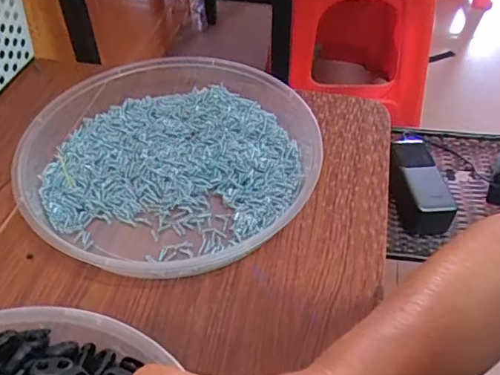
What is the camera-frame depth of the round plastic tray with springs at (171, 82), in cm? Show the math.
Opposite edges: (11, 165), (322, 165)
Real span parallel to the image plane ≈ 25.8 cm
Apparent span = 322 - 11 = 311 px
Focal length ≈ 500 px
Depth = focal length · real span / apparent span = 500 · 25.8 / 311 = 41.5 cm
